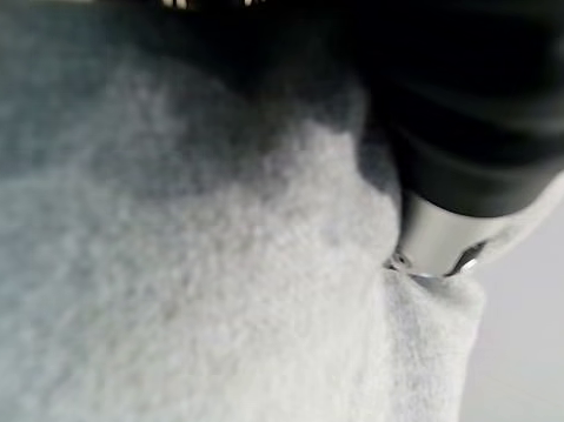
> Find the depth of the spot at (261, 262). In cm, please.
The spot at (261, 262) sits about 6.7 centimetres away.
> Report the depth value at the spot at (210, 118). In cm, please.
Roughly 6.5 centimetres from the viewpoint.
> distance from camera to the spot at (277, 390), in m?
Its depth is about 0.072 metres.
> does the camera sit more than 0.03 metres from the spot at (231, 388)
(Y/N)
Y.
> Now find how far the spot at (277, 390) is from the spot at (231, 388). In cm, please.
~1.2 centimetres
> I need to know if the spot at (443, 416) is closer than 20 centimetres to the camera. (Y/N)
Y.
